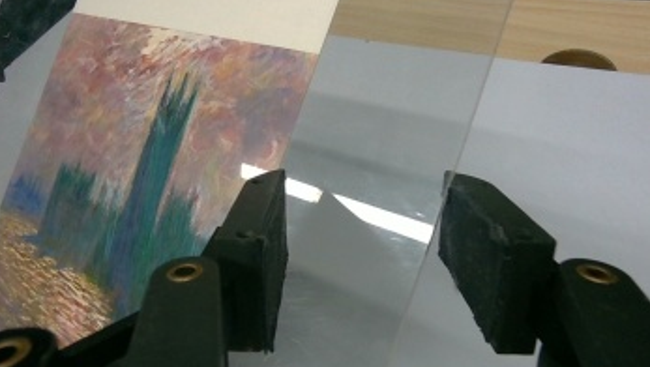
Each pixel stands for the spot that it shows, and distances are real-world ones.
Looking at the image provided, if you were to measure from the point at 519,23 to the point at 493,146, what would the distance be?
13.5 centimetres

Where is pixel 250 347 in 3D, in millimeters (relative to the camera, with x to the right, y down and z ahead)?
(-14, 30, 76)

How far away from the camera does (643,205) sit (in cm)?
20.2

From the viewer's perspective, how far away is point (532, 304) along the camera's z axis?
0.073 meters

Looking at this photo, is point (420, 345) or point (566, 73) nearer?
point (420, 345)

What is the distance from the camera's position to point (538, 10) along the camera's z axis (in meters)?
0.316

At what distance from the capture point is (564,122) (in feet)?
0.778

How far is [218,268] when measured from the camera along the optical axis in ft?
0.226

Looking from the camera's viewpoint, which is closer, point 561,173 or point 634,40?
point 561,173

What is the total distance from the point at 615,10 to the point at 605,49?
0.136ft

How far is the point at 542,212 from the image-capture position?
21.5cm

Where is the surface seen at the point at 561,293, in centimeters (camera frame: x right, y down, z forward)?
(3.8, 1.8, 6.6)

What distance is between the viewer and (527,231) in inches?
2.84

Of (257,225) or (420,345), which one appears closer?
(257,225)

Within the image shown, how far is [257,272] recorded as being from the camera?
72mm

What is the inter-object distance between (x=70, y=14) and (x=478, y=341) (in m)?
0.259

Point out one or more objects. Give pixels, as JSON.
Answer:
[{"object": "small round knob", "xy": [577, 58]}]
